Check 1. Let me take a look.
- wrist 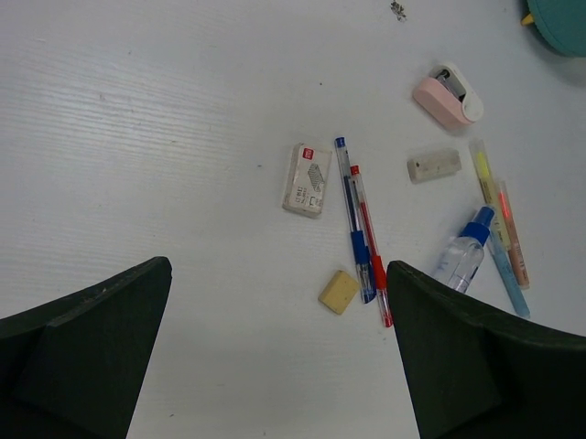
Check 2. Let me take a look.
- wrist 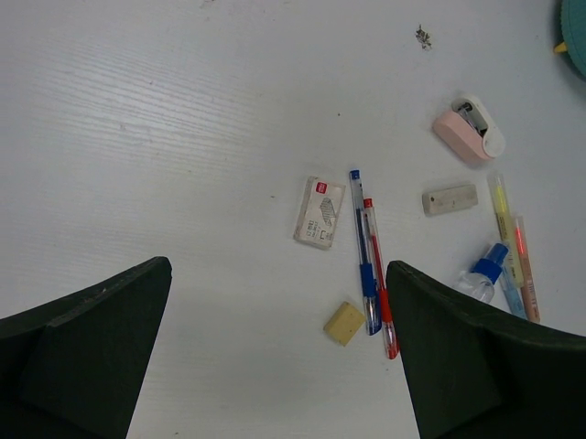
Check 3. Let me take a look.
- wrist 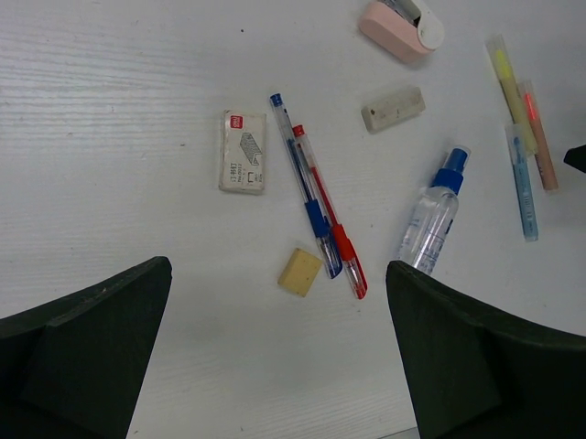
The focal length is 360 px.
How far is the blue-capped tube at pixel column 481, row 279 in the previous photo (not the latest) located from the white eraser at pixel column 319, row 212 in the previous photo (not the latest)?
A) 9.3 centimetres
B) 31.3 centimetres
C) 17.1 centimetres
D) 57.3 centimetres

C)

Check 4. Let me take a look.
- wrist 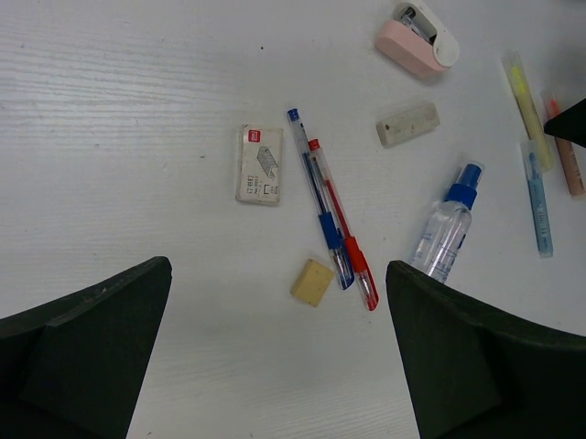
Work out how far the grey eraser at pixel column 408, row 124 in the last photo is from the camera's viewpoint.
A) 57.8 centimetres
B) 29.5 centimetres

B)

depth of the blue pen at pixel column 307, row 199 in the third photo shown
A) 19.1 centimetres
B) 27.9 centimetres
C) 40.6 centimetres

B)

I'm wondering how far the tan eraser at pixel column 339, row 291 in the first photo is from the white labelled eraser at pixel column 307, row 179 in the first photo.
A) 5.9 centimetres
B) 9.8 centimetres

B)

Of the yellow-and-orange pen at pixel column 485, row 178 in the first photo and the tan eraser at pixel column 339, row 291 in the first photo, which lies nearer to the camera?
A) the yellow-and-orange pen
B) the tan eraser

B)

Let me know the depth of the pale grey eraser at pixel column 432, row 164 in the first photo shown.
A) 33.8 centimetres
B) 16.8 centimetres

A)

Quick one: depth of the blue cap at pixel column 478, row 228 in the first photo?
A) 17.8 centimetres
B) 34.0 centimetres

B)

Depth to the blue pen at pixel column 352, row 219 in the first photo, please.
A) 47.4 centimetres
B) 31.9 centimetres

B)

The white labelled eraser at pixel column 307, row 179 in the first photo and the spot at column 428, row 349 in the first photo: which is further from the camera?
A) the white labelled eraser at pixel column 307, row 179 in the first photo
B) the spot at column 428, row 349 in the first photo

A)

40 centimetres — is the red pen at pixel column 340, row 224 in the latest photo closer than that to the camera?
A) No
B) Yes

B)

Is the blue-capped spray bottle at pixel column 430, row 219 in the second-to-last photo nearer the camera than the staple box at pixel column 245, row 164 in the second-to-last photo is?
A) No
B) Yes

A)

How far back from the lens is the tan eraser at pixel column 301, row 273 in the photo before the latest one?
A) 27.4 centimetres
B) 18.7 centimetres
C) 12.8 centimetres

A)

